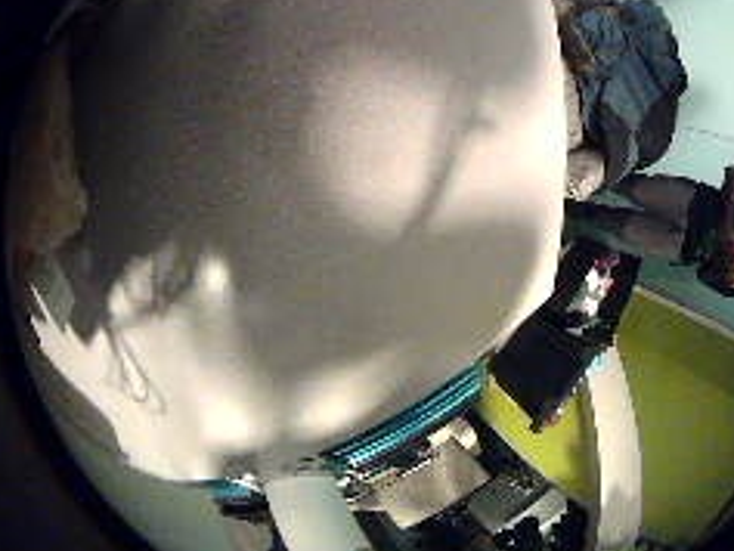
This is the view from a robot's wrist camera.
- camera-to-spot at (624,119) minus camera-to-spot at (227,171)? Use cm. Format: JSON
- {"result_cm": 29.8}
- Estimate depth: the spot at (469,199). Use cm. Format: JSON
- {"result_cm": 11.2}
- Taking the spot at (305,242) as the reference, how far behind it is the spot at (419,403) in depth? Use cm. Format: JSON
- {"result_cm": 18.8}
- How much is the distance from the spot at (419,403) to the spot at (624,119)? Use cm. Format: JSON
- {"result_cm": 112.1}
- Determine whether the spot at (490,47) is located at a distance greater than 3cm from the camera. Format: JSON
- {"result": true}
- Calculate the distance from the spot at (305,242) to the spot at (444,119). Use cm. Format: JSON
- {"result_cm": 8.3}
- How much distance separates the camera from the spot at (444,119)? Use cm. Format: JSON
- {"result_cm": 8.6}
